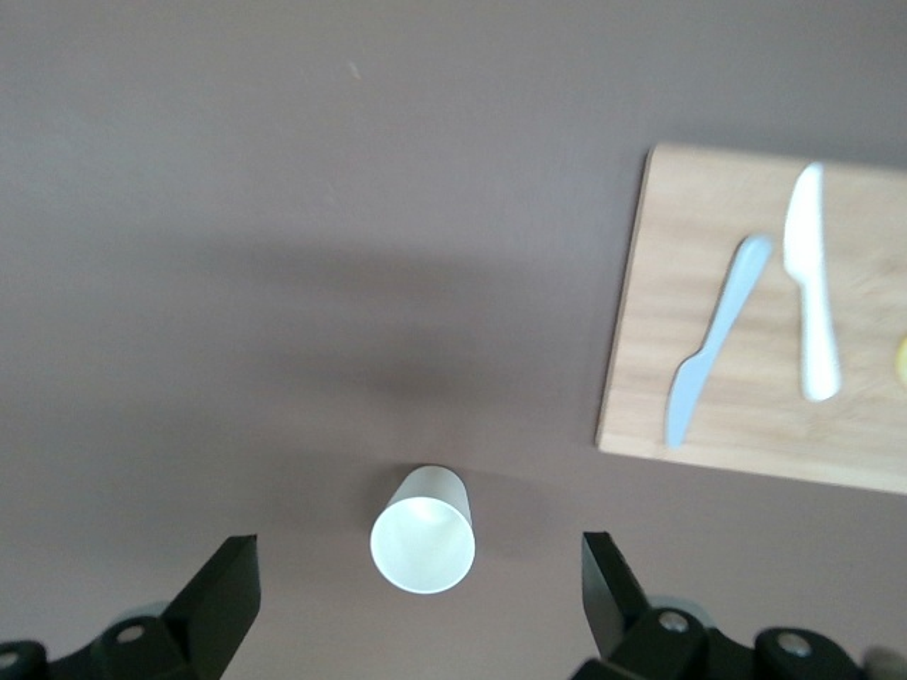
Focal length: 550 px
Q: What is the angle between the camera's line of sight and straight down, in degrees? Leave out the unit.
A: 11
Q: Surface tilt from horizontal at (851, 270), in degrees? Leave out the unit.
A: 1
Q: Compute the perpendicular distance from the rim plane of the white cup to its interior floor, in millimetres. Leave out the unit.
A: 72
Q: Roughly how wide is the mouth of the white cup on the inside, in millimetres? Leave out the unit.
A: 71
